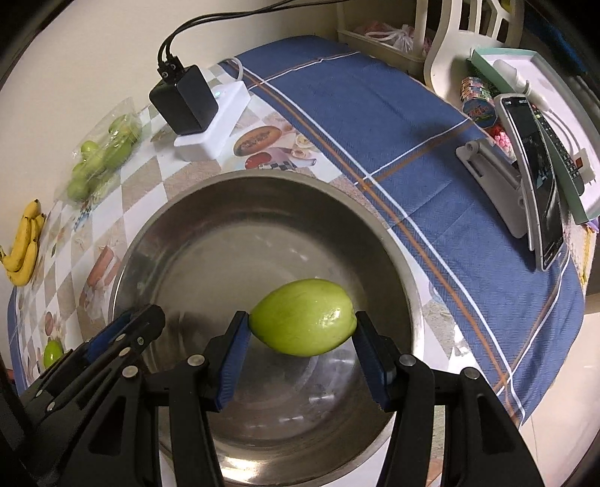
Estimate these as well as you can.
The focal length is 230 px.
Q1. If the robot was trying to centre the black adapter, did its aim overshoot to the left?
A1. no

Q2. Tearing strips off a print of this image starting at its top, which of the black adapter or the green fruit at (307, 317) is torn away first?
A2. the black adapter

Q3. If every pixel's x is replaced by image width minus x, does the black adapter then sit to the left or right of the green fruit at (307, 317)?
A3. right

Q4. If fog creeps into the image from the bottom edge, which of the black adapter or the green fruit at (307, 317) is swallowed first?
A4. the green fruit

